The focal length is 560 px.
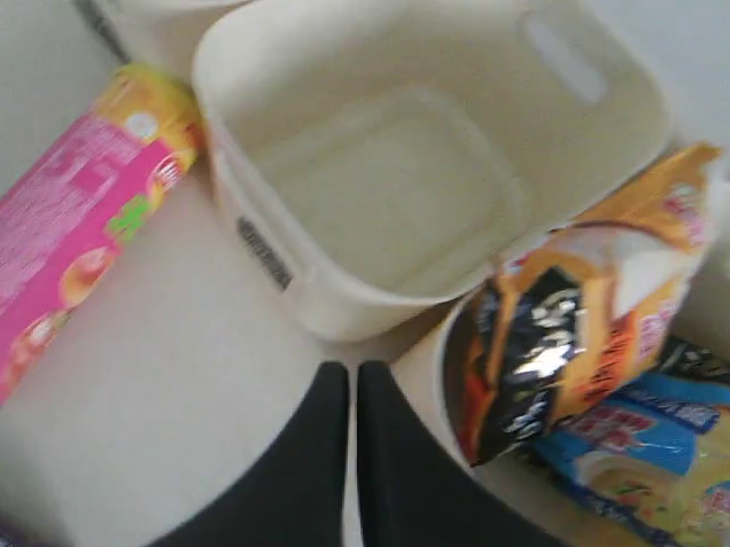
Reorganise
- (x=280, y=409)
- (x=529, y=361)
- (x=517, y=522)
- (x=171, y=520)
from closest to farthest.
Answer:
(x=517, y=522)
(x=529, y=361)
(x=171, y=520)
(x=280, y=409)

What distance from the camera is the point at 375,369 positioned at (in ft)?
0.37

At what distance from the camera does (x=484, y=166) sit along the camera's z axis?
1.491 feet

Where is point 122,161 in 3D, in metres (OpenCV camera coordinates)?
(-0.136, -0.063, 0.315)

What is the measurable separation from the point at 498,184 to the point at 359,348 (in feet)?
0.59

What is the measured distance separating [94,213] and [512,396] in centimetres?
23.3

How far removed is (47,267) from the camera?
0.948 ft

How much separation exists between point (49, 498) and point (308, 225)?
0.22 m

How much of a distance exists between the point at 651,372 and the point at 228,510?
34.4cm

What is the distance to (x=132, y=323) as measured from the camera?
13.86 inches

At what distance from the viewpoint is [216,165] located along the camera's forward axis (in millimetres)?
294

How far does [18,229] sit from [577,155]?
34.2 centimetres

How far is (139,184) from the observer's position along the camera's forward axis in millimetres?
321

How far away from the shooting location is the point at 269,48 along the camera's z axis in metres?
0.31

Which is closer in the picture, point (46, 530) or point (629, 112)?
point (46, 530)

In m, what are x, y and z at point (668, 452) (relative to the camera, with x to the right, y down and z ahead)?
(0.160, 0.094, 0.306)

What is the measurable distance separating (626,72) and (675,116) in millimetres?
39

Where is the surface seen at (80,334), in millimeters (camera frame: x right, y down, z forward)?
(-170, 36, 342)

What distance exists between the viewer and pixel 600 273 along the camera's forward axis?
0.759 ft

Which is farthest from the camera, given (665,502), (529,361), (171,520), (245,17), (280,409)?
(280,409)

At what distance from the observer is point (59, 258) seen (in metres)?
0.29

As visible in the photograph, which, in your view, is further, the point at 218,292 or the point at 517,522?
the point at 218,292

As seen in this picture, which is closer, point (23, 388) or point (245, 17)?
point (245, 17)
